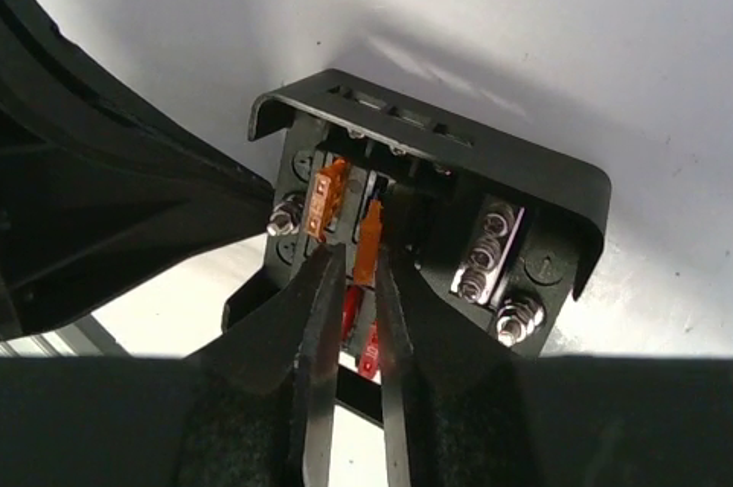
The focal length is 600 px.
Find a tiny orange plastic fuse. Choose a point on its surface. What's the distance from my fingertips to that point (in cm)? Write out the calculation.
Where the fingertips would meet: at (347, 257), depth: about 14.9 cm
Tiny orange plastic fuse: at (371, 227), depth: about 15.0 cm
Forward = object depth - fingertip depth = 15.0 - 14.9 = 0.1 cm
Right of the fingertips: about 0.6 cm
Down from the fingertips: about -0.7 cm
Straight-line distance = sqrt(forward^2 + right^2 + down^2) = sqrt(0.1^2 + 0.6^2 + (-0.7)^2) = 0.9 cm
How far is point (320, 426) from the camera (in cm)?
10.9
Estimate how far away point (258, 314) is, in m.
0.10
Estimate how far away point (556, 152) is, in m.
0.15
